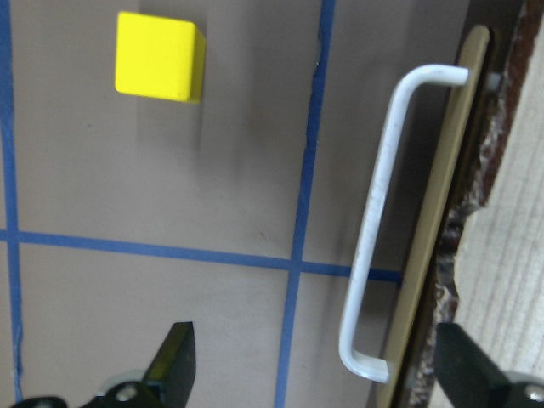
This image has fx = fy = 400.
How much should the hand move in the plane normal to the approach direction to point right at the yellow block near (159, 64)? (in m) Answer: left: 0.090, then up: 0.105
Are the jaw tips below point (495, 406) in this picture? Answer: No.
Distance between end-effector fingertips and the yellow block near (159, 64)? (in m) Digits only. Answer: 0.180
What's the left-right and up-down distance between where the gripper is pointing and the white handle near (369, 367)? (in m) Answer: right: 0.037, then down: 0.064
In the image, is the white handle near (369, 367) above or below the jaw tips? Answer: Below.
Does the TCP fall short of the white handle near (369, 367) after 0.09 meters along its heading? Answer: No.
